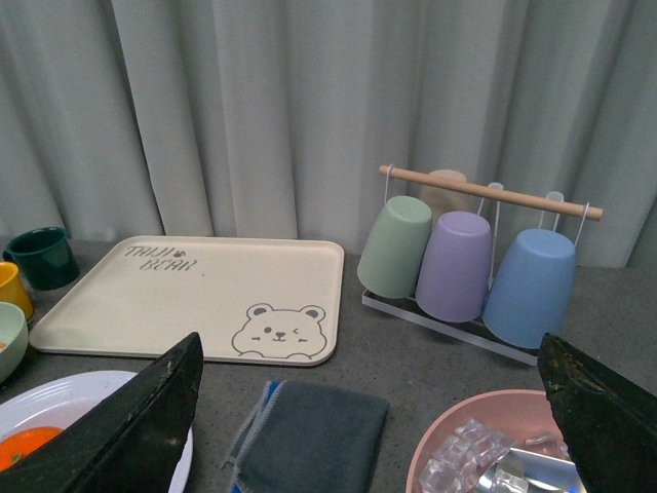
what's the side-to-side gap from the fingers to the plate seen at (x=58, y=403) left: 28.5 centimeters
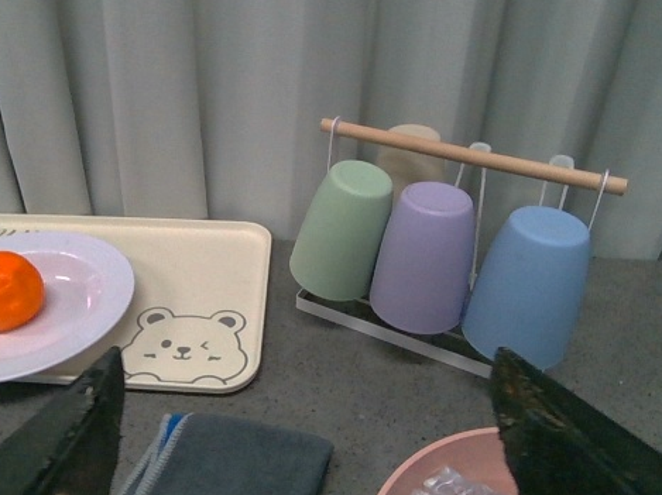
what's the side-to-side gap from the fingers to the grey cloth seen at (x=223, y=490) left: 2.6 centimeters
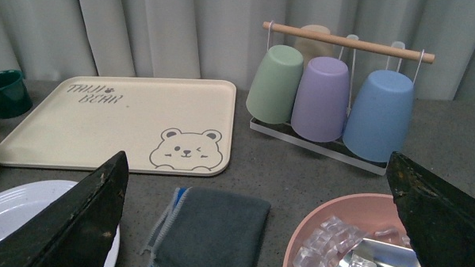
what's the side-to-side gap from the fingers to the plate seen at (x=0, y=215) left: 30.0 centimeters
